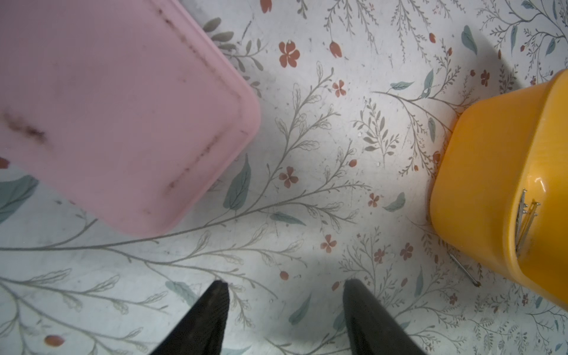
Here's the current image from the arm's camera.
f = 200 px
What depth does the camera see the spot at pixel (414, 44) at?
~17.8 cm.
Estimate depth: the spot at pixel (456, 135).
~19.3 cm.
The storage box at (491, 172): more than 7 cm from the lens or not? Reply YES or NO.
YES.
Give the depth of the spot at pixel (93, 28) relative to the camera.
~7.6 cm.
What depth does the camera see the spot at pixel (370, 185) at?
~17.2 cm.
